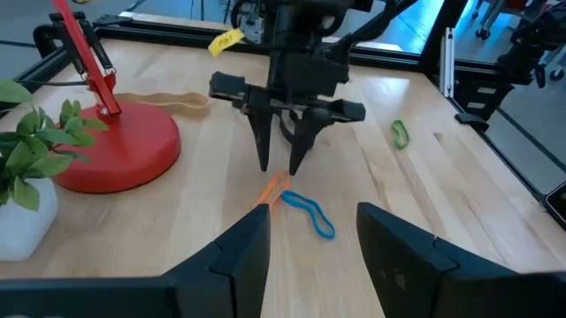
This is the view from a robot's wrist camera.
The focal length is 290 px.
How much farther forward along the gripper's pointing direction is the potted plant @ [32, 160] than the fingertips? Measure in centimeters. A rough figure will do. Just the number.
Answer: 8
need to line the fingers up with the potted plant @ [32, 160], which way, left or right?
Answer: left
